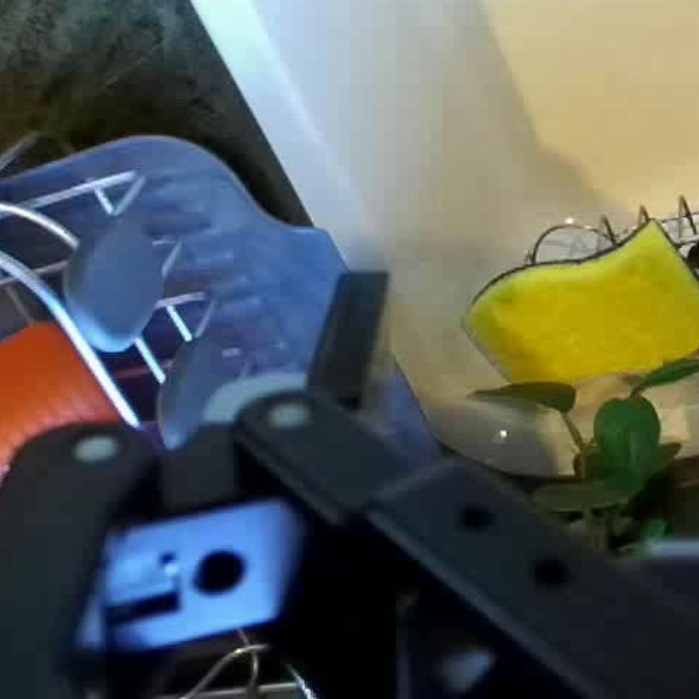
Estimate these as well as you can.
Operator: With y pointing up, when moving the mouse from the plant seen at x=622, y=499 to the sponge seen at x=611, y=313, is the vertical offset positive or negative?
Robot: Positive.
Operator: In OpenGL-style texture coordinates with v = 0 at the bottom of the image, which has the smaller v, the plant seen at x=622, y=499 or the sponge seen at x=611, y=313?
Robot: The plant.
